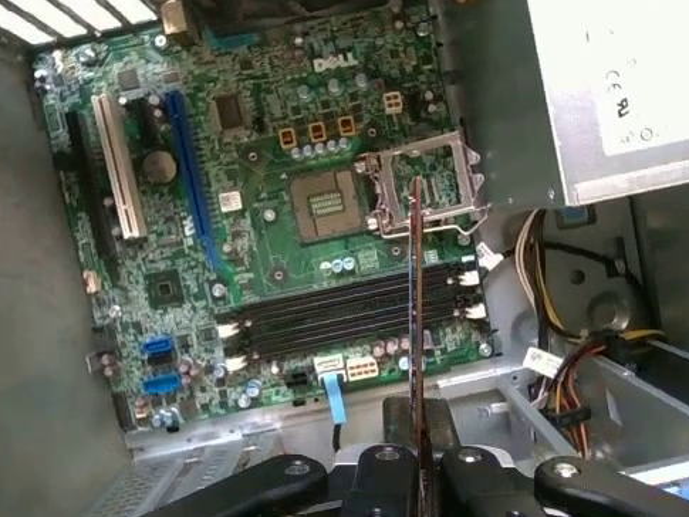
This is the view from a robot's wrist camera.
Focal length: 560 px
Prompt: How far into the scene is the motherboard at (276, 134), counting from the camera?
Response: 35.2cm

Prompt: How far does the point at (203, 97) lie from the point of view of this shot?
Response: 35.1cm

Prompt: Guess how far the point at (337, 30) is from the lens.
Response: 34.6cm

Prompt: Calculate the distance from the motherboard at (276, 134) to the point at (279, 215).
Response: 5.0cm

